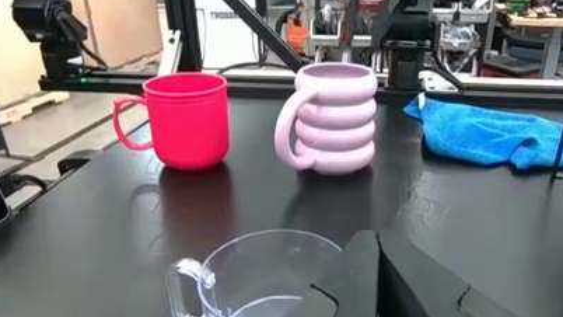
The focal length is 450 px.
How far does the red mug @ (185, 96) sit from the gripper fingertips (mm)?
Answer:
387 millimetres.
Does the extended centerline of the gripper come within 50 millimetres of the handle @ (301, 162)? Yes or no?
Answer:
No.
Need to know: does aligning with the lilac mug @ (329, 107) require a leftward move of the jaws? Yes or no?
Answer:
Yes.
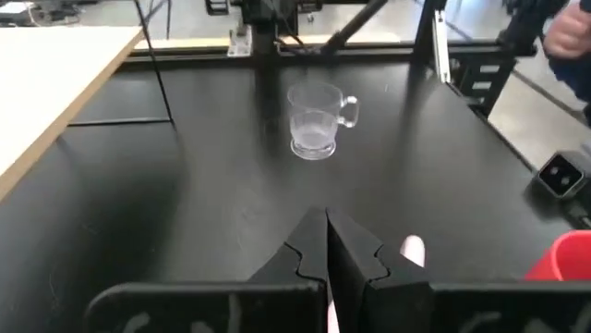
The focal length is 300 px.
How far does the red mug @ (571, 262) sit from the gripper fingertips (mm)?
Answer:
250 millimetres.
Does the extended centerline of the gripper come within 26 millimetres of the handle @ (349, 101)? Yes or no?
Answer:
No.
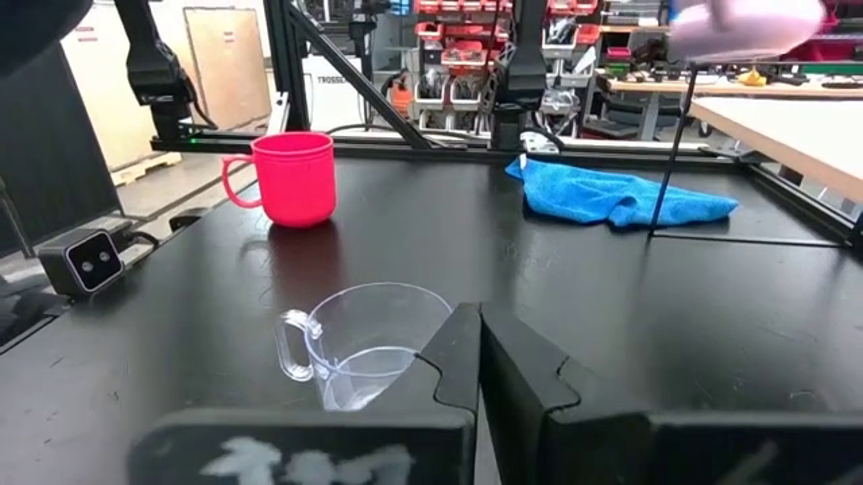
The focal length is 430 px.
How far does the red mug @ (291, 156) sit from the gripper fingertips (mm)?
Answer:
385 millimetres.
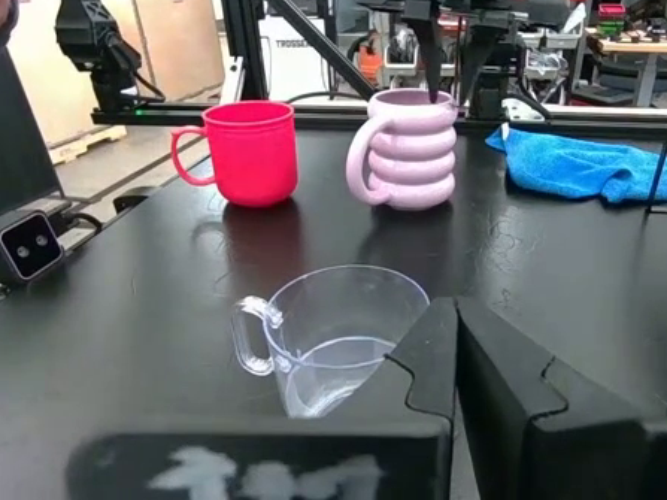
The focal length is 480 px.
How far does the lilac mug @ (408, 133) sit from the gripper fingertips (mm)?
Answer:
351 millimetres.
